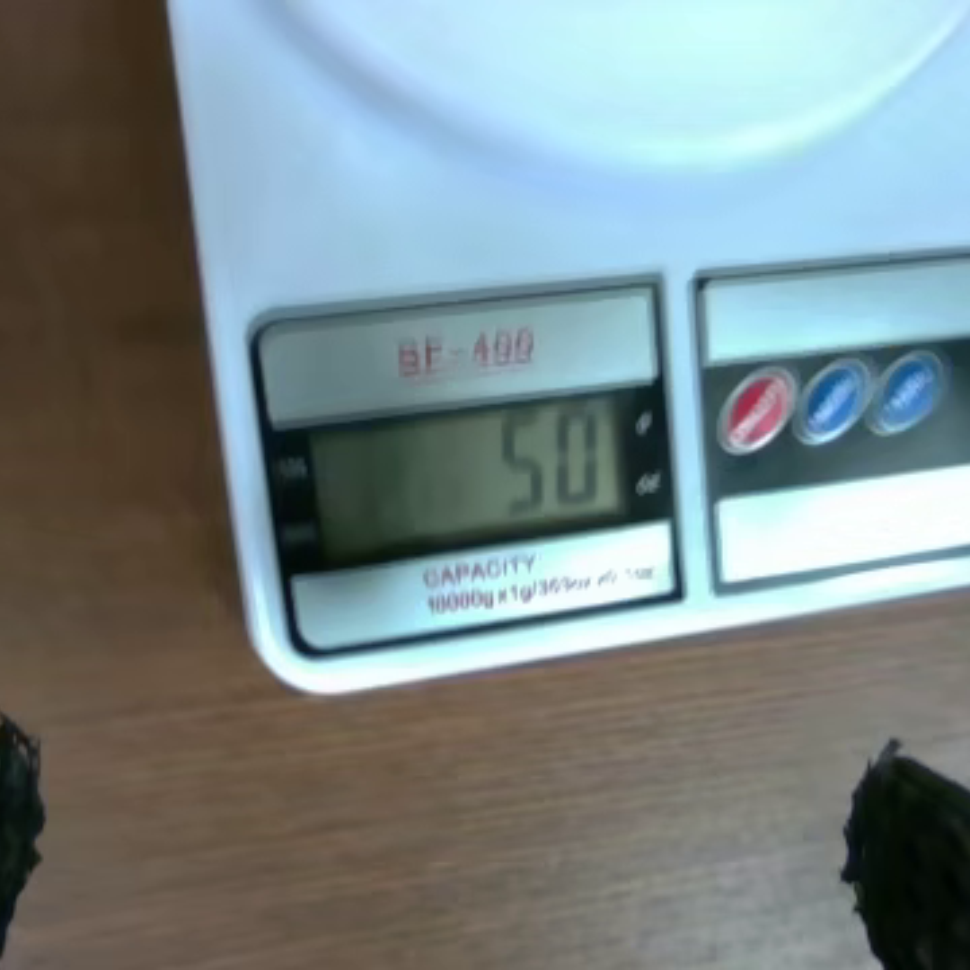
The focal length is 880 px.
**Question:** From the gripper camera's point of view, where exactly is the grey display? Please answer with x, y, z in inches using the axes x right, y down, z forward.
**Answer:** (0.3, -0.1, 5.7)

